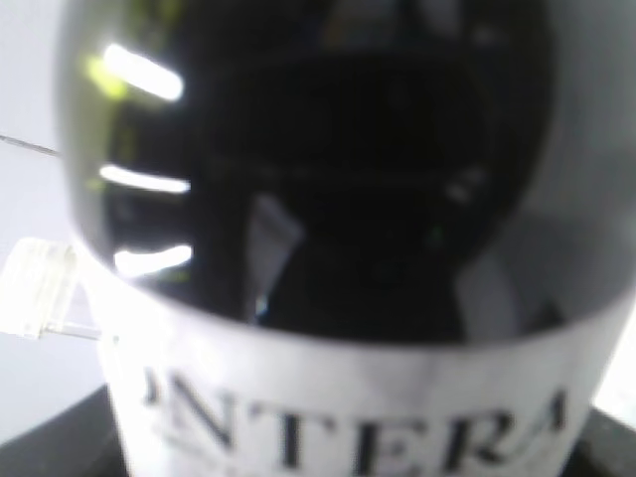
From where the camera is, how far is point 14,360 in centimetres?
41.4

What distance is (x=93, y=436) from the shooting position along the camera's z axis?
0.071m

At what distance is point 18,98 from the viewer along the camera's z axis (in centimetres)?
36.0

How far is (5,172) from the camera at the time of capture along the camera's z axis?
37.9 centimetres

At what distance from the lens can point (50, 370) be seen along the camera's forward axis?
420mm

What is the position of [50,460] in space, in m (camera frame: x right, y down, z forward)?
(-0.035, 0.031, 0.064)

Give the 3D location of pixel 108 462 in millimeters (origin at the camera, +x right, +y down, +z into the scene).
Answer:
(-28, 32, 65)

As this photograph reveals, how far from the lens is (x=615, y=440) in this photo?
72 mm

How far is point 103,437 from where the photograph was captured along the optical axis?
71 mm

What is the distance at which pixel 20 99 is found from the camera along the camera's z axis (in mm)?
360

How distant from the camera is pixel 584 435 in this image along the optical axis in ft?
0.237
